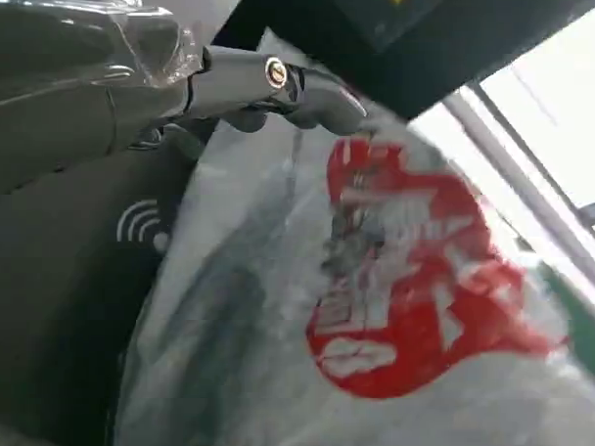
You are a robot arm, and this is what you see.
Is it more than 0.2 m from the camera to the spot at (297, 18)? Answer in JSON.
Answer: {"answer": true}
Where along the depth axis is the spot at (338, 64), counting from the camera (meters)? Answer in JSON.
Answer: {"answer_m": 0.313}
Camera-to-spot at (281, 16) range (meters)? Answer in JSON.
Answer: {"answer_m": 0.310}
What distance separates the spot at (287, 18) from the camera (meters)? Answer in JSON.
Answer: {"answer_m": 0.310}
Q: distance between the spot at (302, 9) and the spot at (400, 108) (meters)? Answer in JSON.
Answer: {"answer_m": 0.100}
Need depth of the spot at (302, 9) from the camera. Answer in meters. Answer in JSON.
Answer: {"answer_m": 0.302}
